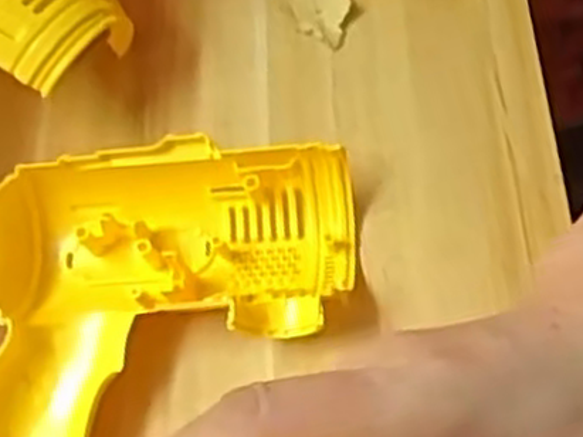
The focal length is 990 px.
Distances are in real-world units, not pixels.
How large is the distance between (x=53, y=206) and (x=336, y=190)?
10.4cm

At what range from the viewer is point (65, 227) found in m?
0.383

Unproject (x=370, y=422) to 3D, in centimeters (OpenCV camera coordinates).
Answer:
(1.8, 4.5, 22.1)

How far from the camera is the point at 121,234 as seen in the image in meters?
0.387

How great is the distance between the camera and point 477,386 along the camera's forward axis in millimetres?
228

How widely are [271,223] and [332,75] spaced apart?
0.240ft

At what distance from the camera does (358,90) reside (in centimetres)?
40.7

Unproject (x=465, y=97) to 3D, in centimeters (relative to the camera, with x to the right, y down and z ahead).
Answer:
(7.1, -4.9, 39.7)

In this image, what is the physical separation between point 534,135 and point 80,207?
0.577ft

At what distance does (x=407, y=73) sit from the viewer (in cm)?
40.7

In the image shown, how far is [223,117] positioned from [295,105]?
3.0cm

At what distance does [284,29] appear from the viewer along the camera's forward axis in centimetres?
43.0

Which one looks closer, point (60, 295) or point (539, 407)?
point (539, 407)

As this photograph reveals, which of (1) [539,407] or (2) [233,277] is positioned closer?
(1) [539,407]

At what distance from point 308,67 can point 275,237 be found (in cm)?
8.1

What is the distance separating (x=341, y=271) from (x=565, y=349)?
0.453ft

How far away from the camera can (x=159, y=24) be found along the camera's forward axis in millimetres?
443

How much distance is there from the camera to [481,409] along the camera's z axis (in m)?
0.226

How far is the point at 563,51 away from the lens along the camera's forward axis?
901 mm

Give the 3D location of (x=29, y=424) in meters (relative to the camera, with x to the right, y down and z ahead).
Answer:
(-0.087, 0.069, 0.357)
